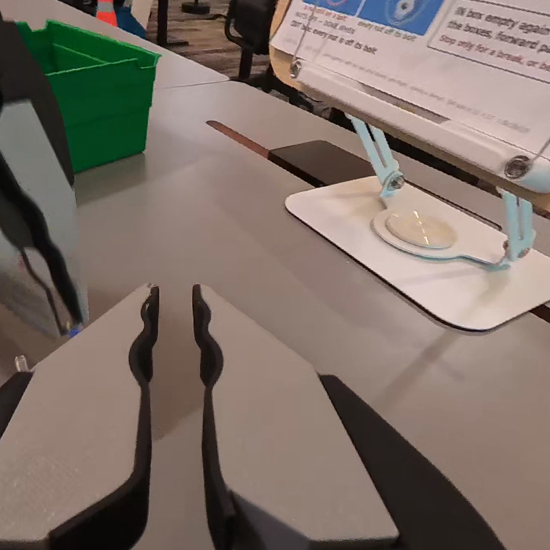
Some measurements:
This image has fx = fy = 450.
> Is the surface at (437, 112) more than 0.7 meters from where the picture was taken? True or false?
False
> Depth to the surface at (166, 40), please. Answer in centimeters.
~453.2 centimeters
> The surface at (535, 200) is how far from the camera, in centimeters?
~29.5 centimeters
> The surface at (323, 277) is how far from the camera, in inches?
~15.4 inches
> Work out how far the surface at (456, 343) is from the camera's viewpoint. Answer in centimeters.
~35.3 centimeters
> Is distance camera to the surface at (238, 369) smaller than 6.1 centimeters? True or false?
False
